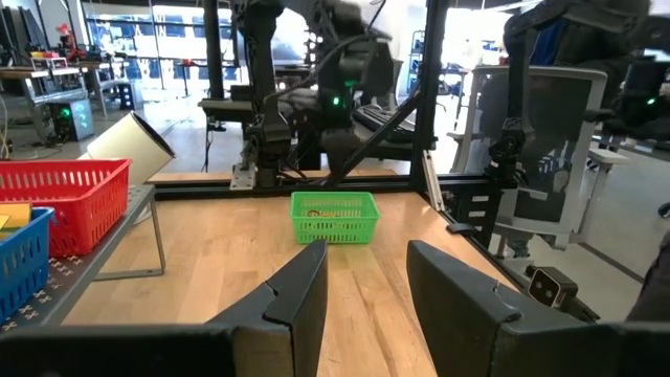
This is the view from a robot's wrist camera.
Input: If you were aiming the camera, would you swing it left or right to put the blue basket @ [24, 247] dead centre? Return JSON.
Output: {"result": "left"}
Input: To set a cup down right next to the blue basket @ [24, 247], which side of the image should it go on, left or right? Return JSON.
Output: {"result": "left"}
